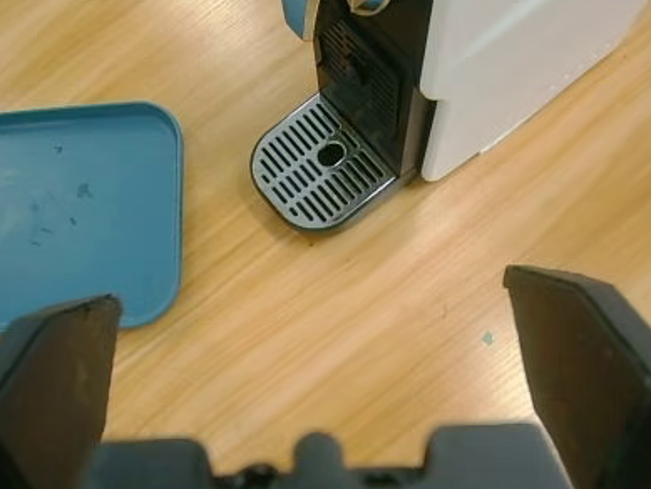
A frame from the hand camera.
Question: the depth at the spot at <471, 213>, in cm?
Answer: 35.0 cm.

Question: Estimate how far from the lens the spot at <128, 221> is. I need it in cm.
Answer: 36.4 cm.

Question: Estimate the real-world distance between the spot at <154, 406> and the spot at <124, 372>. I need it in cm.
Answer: 3.2 cm.

